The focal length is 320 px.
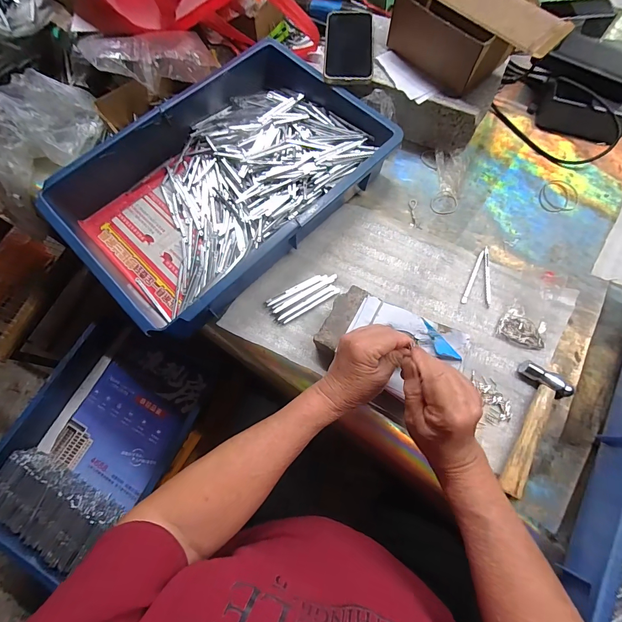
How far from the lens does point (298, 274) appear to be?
18.14 inches

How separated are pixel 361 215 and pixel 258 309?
0.210m

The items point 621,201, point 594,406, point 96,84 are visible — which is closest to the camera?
point 594,406

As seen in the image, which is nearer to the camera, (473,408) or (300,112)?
(473,408)

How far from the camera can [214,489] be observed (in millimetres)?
281

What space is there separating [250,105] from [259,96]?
0.088ft

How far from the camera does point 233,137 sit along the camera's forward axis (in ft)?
1.638

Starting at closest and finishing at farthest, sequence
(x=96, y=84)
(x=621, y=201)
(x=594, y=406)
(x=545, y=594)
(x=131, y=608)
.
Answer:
(x=131, y=608) < (x=545, y=594) < (x=594, y=406) < (x=621, y=201) < (x=96, y=84)

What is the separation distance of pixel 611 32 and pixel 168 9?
780mm

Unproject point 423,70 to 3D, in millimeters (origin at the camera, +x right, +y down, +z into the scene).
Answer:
(162, -345, 466)

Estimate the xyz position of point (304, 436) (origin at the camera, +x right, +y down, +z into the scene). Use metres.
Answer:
(-0.006, 0.123, 0.319)

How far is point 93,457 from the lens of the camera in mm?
627

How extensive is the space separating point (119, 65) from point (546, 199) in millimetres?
655

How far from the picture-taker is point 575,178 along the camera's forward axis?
19.79 inches

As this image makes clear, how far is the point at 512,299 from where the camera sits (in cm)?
44.2

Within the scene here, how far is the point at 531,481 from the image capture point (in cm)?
37.6

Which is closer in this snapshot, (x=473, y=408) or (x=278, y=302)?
(x=473, y=408)

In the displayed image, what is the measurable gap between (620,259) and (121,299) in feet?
2.166

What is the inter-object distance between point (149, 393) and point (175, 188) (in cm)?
41.9

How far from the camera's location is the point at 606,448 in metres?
0.369

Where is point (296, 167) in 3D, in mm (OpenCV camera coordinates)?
(-20, -208, 472)

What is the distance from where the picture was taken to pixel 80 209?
0.538m
